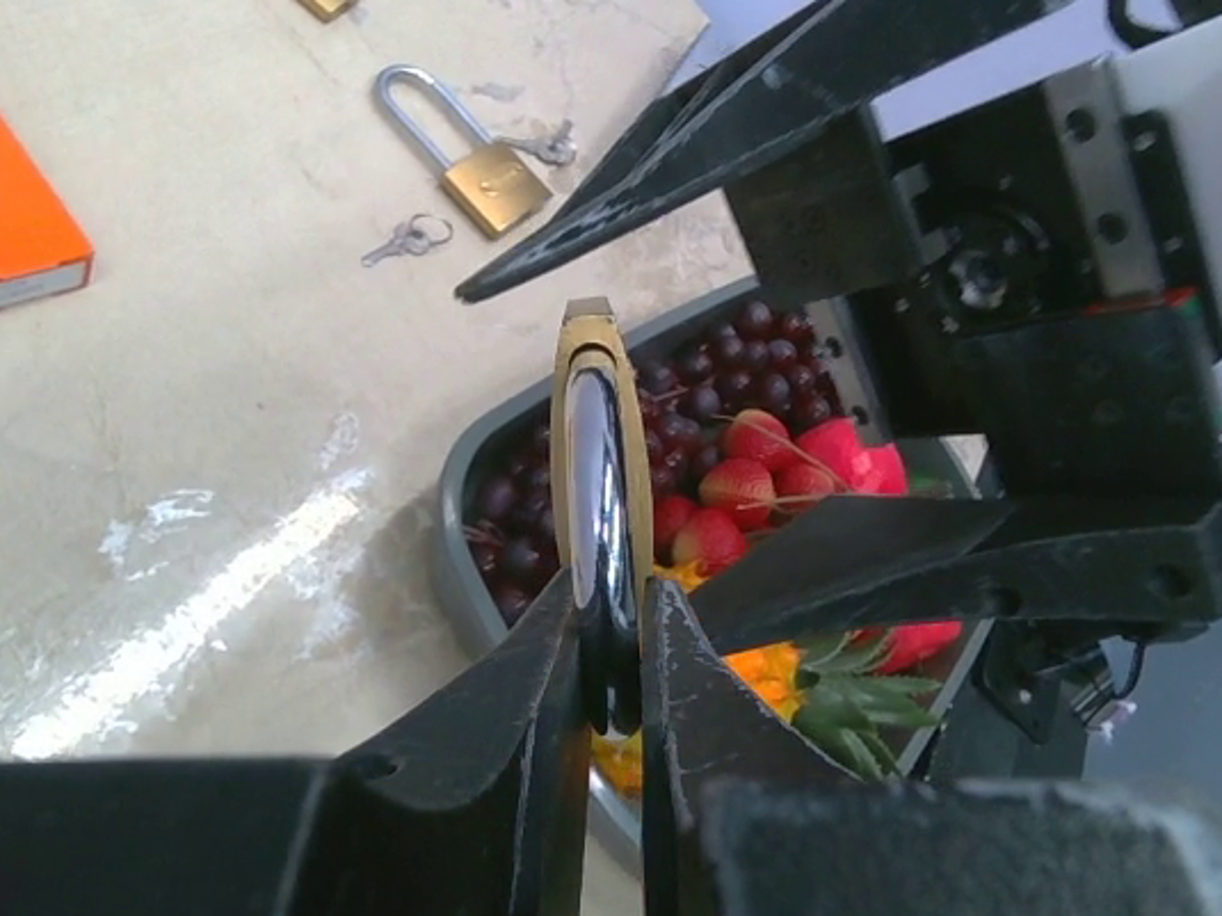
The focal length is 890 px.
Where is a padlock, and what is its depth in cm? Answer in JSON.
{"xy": [499, 193], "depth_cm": 51.3}
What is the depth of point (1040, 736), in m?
0.60
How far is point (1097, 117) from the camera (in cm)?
15.6
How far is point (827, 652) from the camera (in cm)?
41.4
